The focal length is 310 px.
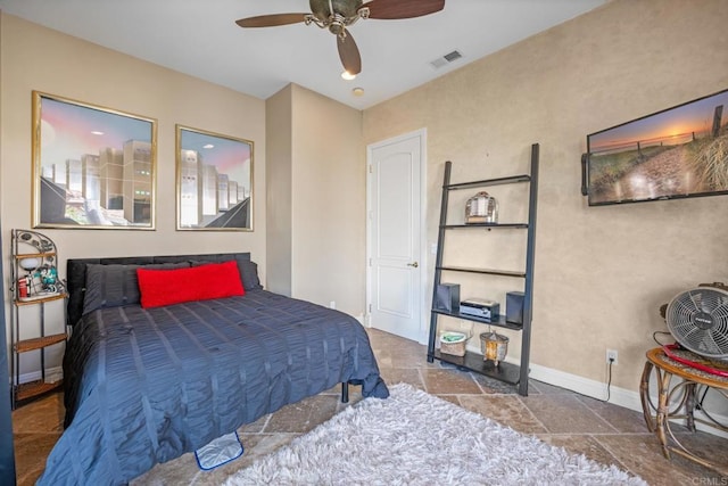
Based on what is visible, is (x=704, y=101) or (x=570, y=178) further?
(x=570, y=178)

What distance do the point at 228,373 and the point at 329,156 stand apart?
2.83 metres

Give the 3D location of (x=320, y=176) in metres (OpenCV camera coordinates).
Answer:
(-0.52, -0.79, 3.74)

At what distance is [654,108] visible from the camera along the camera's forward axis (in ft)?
6.94

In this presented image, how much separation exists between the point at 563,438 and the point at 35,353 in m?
3.90

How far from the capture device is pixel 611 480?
1.54m

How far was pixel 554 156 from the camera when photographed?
2.56m

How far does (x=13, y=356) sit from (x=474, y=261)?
3.88 metres

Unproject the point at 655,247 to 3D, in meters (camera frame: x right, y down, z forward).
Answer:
(1.98, 0.03, 2.12)

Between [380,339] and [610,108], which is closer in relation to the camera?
[610,108]

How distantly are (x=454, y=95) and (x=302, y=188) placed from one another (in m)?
1.90

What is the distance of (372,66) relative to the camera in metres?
3.14

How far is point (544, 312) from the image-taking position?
264 cm

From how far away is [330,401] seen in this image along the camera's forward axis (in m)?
2.29

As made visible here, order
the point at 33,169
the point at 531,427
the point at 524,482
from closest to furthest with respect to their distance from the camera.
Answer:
the point at 524,482
the point at 531,427
the point at 33,169

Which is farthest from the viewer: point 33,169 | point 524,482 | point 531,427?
point 33,169

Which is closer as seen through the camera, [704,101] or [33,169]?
[704,101]

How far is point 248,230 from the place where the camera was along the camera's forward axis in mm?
3762

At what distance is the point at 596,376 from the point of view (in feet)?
7.76

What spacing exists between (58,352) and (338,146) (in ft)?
11.0

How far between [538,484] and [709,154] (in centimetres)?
192

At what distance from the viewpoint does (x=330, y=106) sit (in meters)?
3.85

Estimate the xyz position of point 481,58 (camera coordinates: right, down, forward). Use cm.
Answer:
(113, -177, 300)
